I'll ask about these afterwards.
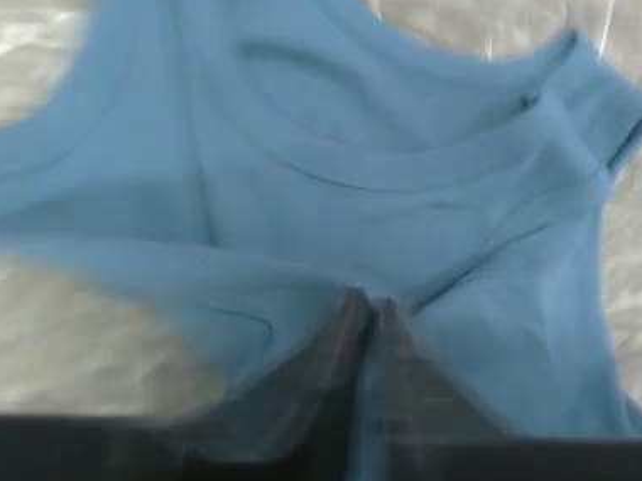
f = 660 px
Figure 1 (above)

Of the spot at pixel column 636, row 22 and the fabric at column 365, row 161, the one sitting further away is the spot at pixel column 636, row 22.
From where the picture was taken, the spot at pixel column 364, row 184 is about 320 millimetres away.
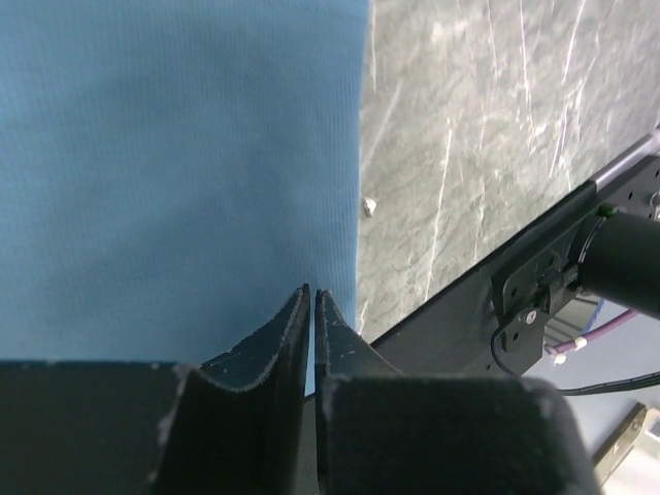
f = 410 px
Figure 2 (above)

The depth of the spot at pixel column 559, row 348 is 342 millimetres.
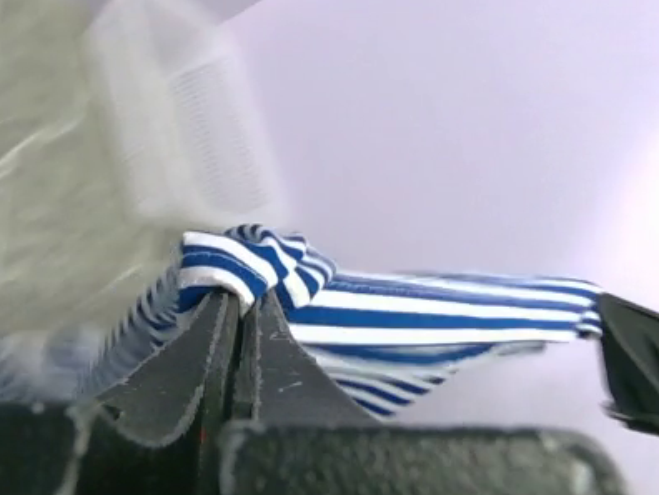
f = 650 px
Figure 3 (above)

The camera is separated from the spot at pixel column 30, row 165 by 641 millimetres.
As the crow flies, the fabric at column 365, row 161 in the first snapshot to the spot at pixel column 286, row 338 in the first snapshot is 92 millimetres.
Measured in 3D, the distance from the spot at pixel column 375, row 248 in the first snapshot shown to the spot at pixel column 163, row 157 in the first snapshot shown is 107 millimetres.
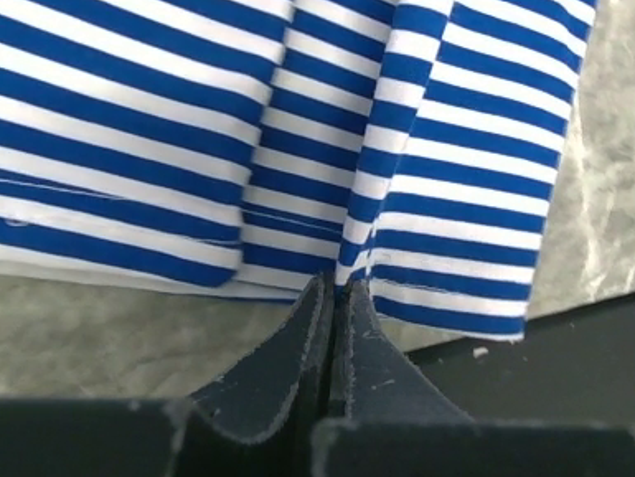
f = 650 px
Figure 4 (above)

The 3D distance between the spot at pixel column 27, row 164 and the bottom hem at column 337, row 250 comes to 75 millimetres.
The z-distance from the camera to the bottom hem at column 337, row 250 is 168 millimetres.
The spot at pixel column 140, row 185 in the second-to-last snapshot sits 777 millimetres from the camera.
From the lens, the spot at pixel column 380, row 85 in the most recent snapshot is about 153 millimetres away.
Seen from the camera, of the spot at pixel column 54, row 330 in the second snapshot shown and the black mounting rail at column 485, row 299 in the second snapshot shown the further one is the black mounting rail at column 485, row 299 in the second snapshot shown.
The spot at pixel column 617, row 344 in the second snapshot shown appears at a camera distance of 434 millimetres.
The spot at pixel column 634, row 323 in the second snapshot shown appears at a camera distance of 443 millimetres.
